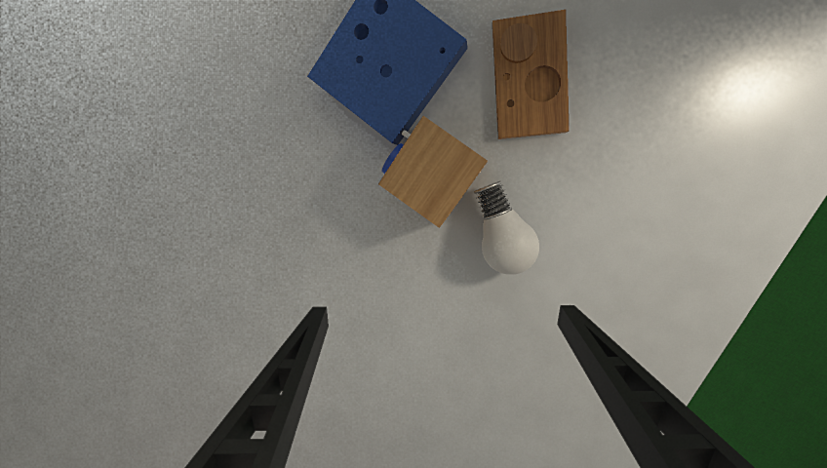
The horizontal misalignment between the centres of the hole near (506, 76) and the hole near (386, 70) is 0.101 meters.
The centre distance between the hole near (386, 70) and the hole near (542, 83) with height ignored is 0.131 meters.
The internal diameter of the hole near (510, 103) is 0.006 meters.
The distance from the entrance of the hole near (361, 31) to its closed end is 0.012 meters.
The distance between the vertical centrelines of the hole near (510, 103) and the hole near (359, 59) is 0.134 meters.
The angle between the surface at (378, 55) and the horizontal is 0°.
